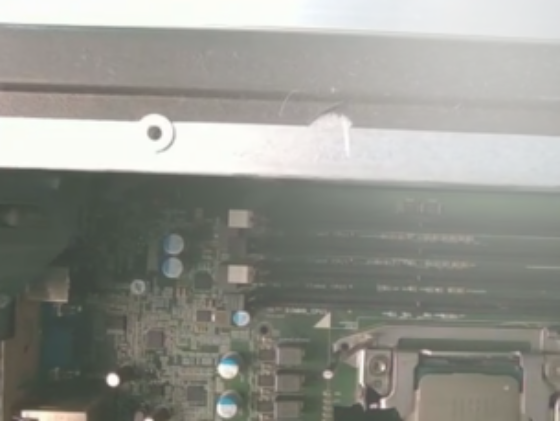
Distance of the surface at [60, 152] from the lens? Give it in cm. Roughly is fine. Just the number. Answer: 8
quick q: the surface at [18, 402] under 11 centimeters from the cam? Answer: no
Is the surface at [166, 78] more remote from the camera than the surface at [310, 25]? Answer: no
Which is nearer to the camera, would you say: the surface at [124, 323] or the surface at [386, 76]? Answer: surface at [386, 76]
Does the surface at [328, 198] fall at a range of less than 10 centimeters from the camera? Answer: no
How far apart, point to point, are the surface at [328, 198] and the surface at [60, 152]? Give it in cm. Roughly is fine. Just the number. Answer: 15
